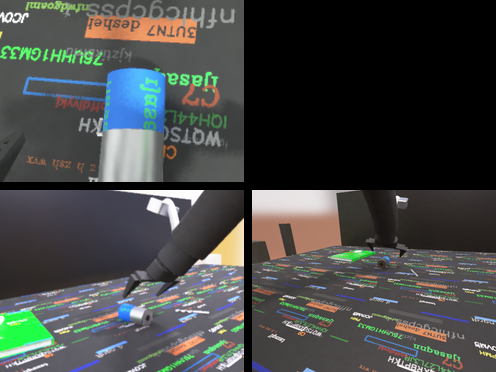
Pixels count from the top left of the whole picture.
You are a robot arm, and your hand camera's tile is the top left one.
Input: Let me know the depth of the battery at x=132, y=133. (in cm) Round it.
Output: Close to 17 cm.
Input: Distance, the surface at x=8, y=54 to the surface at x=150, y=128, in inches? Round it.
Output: Just about 5 in.
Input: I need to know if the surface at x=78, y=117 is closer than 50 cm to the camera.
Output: Yes.
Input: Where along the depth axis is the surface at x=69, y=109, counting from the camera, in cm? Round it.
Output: 22 cm or so.
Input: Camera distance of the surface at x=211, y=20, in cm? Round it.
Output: About 21 cm.
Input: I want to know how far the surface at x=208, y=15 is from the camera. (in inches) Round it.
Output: Looks like 8 in.
